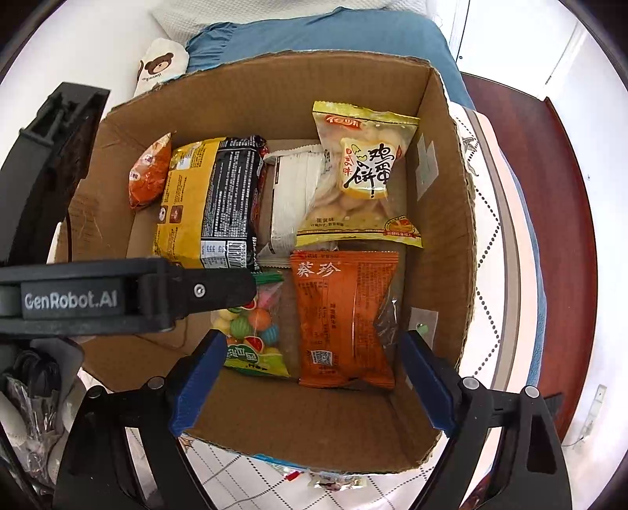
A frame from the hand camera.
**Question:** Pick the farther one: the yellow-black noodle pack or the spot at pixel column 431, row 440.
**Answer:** the yellow-black noodle pack

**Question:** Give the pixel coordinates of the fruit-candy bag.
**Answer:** column 251, row 333

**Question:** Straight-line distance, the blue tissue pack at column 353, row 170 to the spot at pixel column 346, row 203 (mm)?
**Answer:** The camera can't see the blue tissue pack from here.

